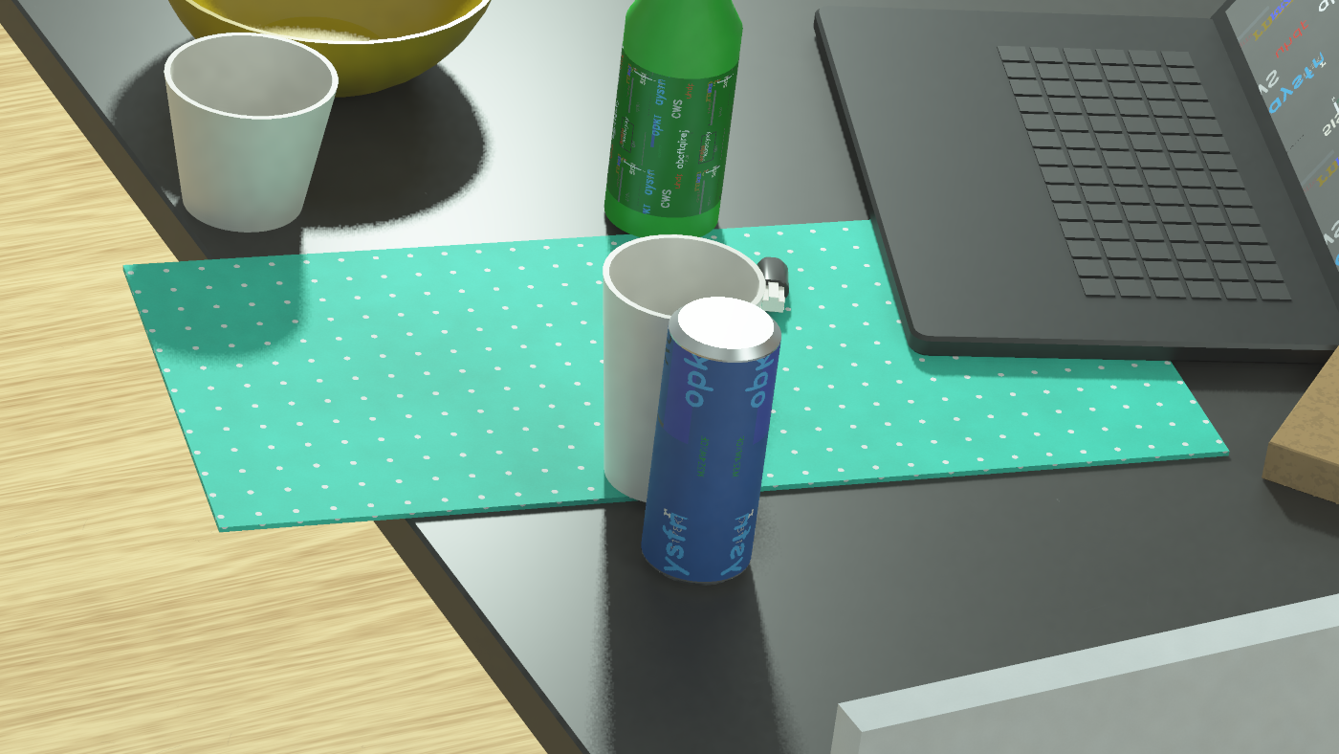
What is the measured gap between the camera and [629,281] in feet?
8.161

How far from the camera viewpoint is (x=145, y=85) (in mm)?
2790

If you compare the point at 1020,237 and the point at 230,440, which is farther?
the point at 1020,237

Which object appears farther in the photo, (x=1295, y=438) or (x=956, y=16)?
(x=956, y=16)

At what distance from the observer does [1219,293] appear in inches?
106.14

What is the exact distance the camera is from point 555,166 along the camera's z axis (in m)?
2.763

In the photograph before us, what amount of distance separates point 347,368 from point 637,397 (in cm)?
18.2

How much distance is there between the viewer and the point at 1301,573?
8.233ft

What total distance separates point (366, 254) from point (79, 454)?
129.2 centimetres

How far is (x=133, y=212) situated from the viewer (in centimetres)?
421.8

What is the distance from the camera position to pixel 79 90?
9.129ft

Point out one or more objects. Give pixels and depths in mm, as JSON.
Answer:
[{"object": "plug", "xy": [774, 283], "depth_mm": 2657}, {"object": "can", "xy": [711, 440], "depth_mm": 2397}]

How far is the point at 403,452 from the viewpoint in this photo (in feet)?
8.238

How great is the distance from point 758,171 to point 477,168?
0.154m

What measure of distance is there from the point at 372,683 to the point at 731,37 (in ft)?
3.780

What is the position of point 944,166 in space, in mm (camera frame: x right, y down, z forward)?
(149, -113, 2777)

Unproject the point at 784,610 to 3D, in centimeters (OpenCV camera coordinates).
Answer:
(5.5, 11.1, 243.7)

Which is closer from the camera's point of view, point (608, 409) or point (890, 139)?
point (608, 409)
